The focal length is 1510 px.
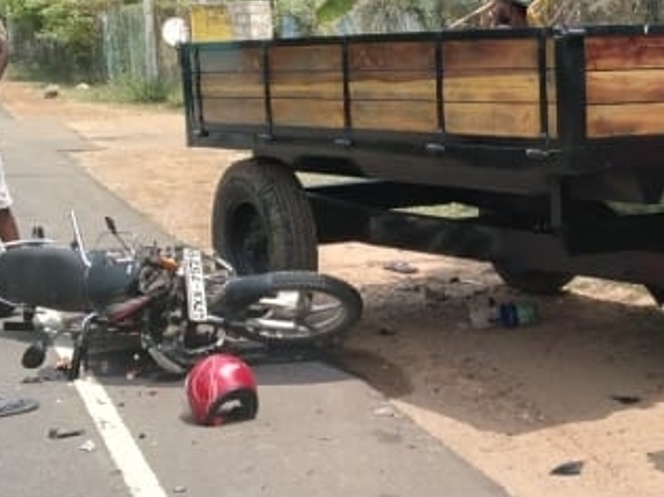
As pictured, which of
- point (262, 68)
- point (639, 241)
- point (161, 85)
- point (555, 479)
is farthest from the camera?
point (161, 85)

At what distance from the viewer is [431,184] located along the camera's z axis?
24.6 feet

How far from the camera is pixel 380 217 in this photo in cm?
844

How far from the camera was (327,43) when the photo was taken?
7636mm

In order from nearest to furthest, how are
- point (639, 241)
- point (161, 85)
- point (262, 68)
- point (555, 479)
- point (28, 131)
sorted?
1. point (555, 479)
2. point (639, 241)
3. point (262, 68)
4. point (28, 131)
5. point (161, 85)

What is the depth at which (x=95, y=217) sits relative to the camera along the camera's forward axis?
13719 mm

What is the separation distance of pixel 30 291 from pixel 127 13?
28.2 meters

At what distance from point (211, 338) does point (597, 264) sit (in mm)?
1987

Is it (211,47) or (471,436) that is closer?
(471,436)

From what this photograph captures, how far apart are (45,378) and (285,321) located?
1.18 m

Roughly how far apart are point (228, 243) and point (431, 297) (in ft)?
4.29

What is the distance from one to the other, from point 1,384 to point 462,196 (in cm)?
264

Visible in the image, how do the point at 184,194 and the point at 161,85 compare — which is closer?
the point at 184,194

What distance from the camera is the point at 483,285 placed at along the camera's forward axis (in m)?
9.81

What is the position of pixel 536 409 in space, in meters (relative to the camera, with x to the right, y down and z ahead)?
(0.92, 0.73, 6.73)

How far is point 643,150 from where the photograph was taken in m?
6.03

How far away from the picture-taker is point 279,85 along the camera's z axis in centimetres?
829

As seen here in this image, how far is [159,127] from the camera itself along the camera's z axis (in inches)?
1006

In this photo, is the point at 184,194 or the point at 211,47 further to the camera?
the point at 184,194

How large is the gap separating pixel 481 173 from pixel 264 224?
2168mm

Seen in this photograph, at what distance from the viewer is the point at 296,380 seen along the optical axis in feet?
24.1

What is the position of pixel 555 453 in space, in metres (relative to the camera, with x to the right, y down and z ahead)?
(0.90, 0.83, 6.05)

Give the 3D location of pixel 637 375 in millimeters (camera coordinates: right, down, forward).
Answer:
(1476, 616, 7185)
